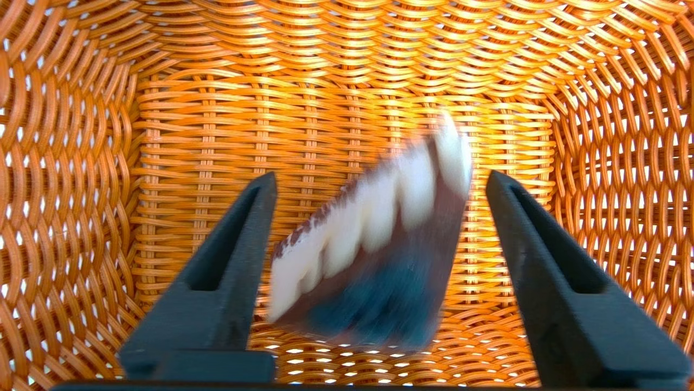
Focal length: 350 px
**Question:** Depth check: which is nearer the camera, the spot at pixel (x=246, y=84) or the spot at pixel (x=443, y=203)? Tell me briefly.
**Answer:** The spot at pixel (x=443, y=203).

**Question:** The spot at pixel (x=378, y=370) vs the spot at pixel (x=278, y=94): is the first one farther from the camera? True or false?
**Answer:** False

**Question:** I'd like to know the distance between the spot at pixel (x=378, y=370) and the spot at pixel (x=63, y=367). Tell me briefly.
**Answer:** ~4.6 in

**Question:** Which one is closer up, the spot at pixel (x=63, y=367) or the spot at pixel (x=161, y=119)? Answer in a sentence.
**Answer:** The nearer one is the spot at pixel (x=63, y=367).

